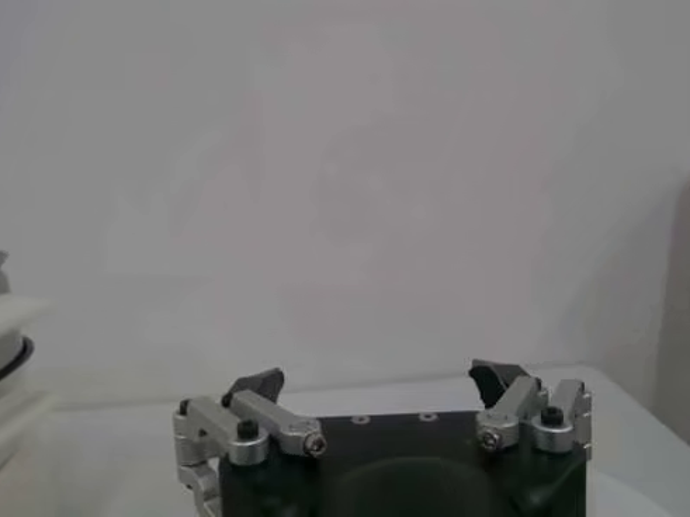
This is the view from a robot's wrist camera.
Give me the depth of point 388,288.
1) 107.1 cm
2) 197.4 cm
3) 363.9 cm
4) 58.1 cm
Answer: 4
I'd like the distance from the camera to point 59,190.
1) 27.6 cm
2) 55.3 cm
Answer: 2
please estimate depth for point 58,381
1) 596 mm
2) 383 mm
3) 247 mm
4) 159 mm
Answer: 1
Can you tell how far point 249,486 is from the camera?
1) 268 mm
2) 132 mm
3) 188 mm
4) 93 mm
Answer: 2
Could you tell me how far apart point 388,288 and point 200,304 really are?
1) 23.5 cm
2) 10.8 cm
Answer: 1
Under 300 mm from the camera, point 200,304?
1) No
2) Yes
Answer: 1
